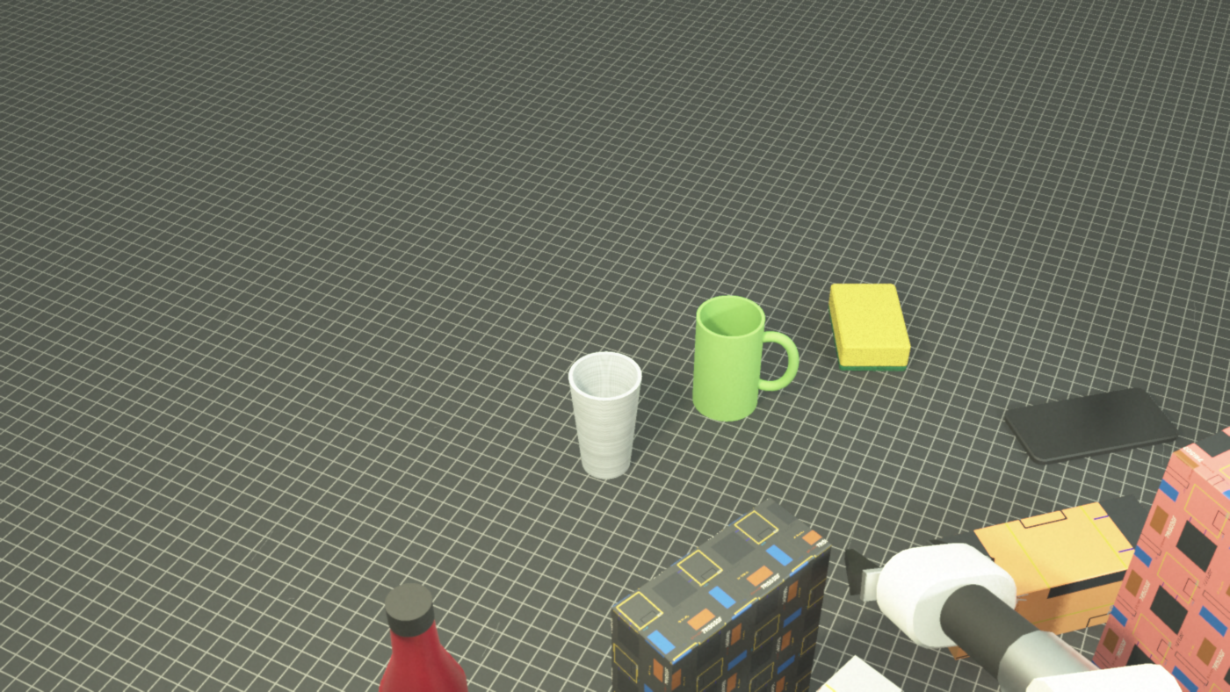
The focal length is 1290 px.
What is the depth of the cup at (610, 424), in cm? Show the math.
True size ≈ 11.9 cm
Edges: (602, 352), (617, 476)
Size in the image = √((617 − 602)² + (476 − 352)²) = 125 px
Depth = focal length × true size / size in the image = 1290 × 11.9 / 125 = 122.8 cm
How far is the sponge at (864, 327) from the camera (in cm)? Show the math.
True size ≈ 7.5 cm
Edges: (832, 327), (905, 327)
Size in the image = 905 − 832 = 73 px
Depth = focal length × true size / size in the image = 1290 × 7.5 / 73 = 132.5 cm
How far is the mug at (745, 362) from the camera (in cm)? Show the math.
True size ≈ 11.7 cm
Edges: (743, 417), (749, 300)
Size in the image = √((749 − 743)² + (417 − 300)²) = 117 px
Depth = focal length × true size / size in the image = 1290 × 11.7 / 117 = 129.0 cm
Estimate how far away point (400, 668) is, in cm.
84.5
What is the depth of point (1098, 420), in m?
1.27
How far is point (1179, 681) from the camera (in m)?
0.91
